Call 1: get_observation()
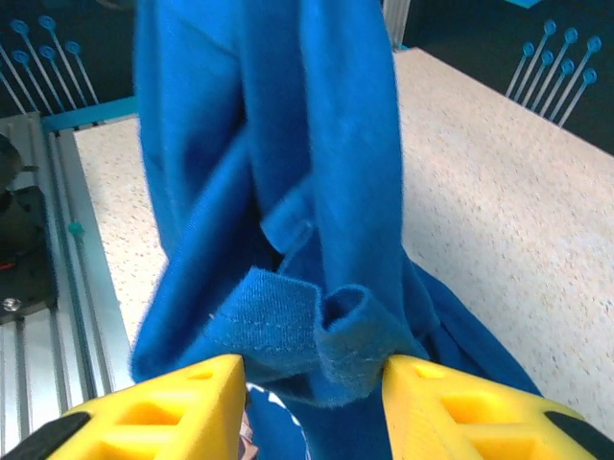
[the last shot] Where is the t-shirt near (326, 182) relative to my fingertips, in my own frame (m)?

Looks like 0.003 m right, 0.043 m up and 0.019 m forward.

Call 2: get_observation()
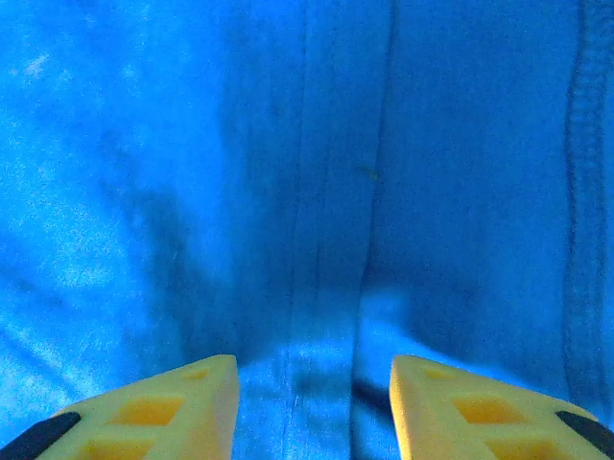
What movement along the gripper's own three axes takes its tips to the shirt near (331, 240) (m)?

0.004 m right, 0.030 m up and 0.015 m forward, gripper frame.

